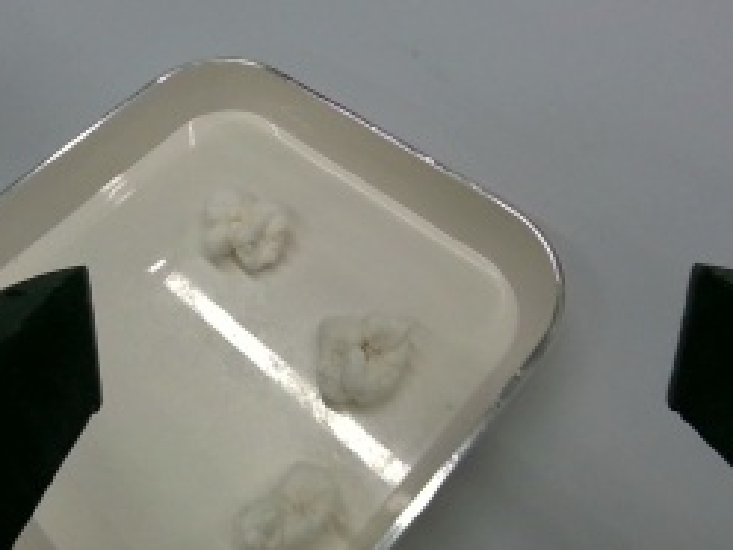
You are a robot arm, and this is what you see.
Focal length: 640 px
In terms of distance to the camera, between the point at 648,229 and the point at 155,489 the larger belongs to the point at 648,229.
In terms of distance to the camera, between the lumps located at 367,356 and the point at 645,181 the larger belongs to the point at 645,181.
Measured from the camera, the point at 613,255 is 7 inches away.
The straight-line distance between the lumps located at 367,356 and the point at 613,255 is 3 inches.
